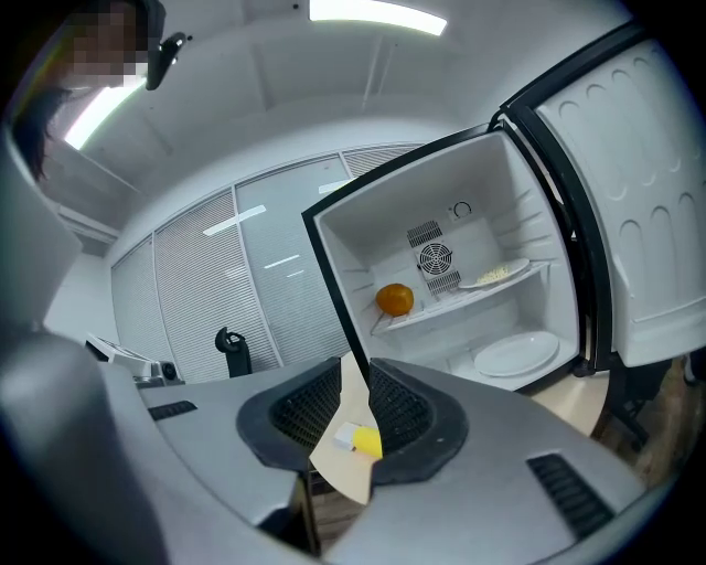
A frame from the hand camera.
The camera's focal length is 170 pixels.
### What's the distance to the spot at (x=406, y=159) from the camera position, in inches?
8.7 inches

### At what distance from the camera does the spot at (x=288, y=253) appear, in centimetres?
129.7 centimetres

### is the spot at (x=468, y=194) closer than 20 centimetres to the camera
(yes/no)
no

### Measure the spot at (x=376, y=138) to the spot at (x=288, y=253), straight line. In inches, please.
64.2 inches

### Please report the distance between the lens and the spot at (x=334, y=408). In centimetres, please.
9.4 centimetres

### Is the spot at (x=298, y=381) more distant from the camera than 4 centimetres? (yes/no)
yes

